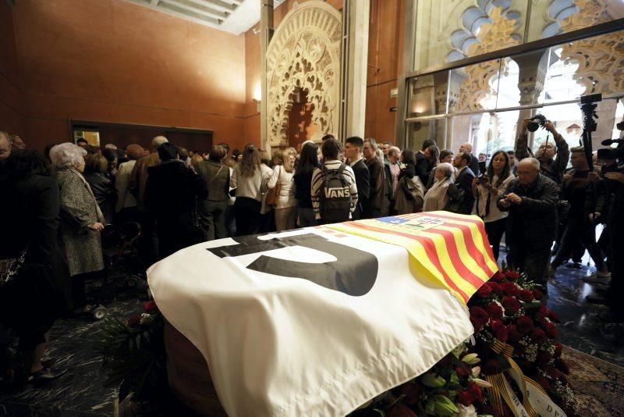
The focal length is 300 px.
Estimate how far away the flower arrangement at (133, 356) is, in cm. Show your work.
Opposite edges: (147, 300), (154, 401)
Actual span ≈ 36.6 cm
Apparent span = sqrt((154 - 147)^2 + (401 - 300)^2) = 101 px
Distance from the camera = focal length * actual span / apparent span = 300 * 36.6 / 101 = 108.7 cm
